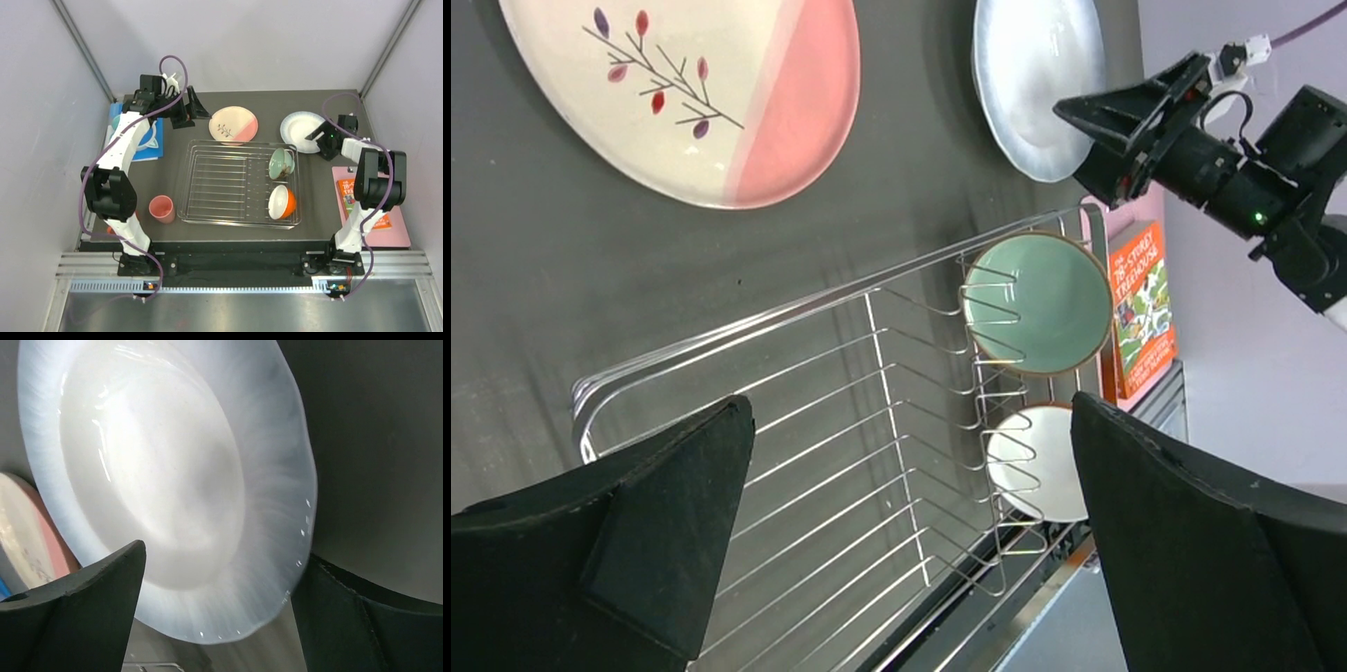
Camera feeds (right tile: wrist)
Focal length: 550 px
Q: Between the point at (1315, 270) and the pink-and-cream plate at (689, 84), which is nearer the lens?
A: The pink-and-cream plate at (689, 84)
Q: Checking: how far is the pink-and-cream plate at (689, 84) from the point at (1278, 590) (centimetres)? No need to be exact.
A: 35 centimetres
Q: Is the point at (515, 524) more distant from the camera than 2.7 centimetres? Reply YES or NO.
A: YES
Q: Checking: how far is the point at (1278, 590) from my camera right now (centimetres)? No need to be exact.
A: 6 centimetres
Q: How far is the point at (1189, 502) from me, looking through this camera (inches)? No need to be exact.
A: 3 inches
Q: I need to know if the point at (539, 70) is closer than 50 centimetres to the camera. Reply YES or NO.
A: YES
